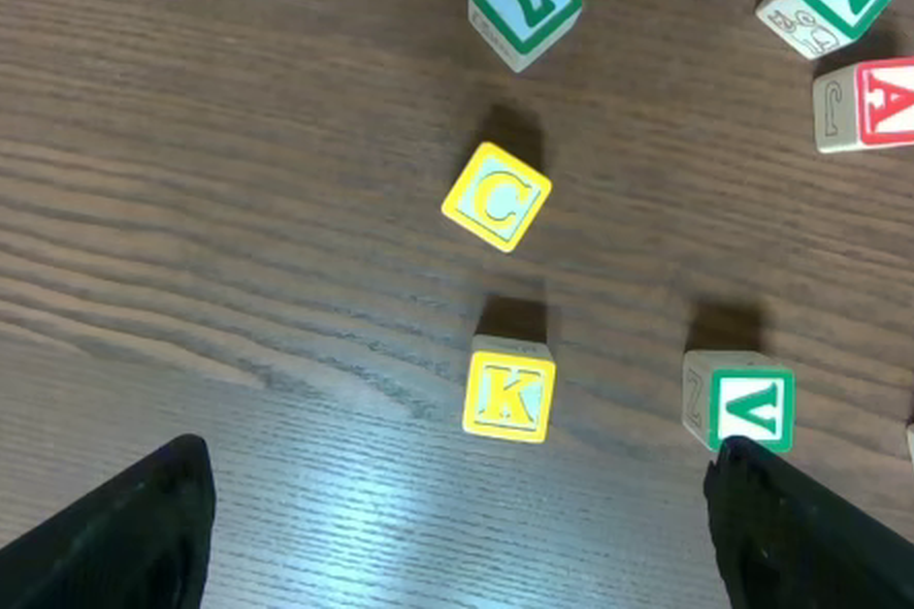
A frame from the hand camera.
To move the view from the yellow cube at (502, 188) over to the block at (824, 7), should the frame pan left or right?
(A) left (B) right
B
Of the yellow cube at (502, 188) or the block at (824, 7), which would a left-moving sweep hit last?
(A) the block (B) the yellow cube
B
